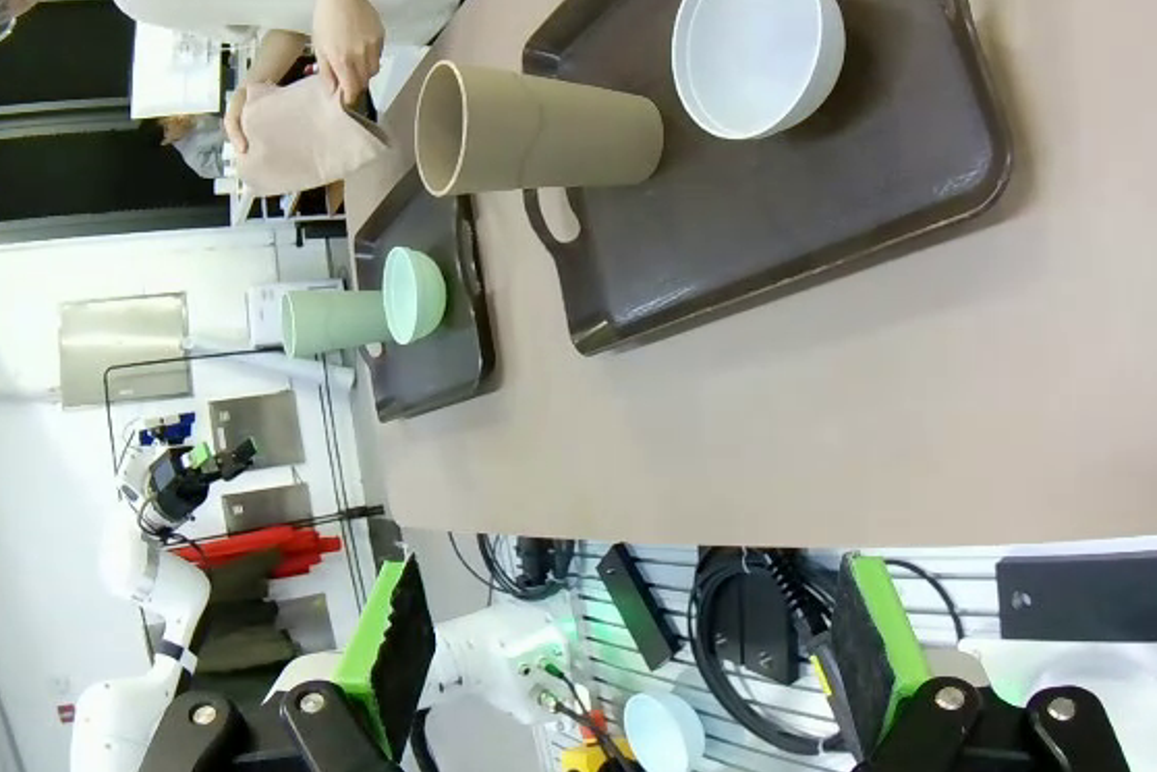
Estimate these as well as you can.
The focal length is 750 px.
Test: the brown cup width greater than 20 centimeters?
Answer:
no
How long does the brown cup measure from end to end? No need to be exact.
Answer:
Around 17 centimeters, longest side.
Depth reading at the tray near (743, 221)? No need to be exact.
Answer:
The depth is 48 centimeters.
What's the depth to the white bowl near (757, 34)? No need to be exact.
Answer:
It's about 43 centimeters away.
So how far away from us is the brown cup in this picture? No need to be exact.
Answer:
44 centimeters or so.
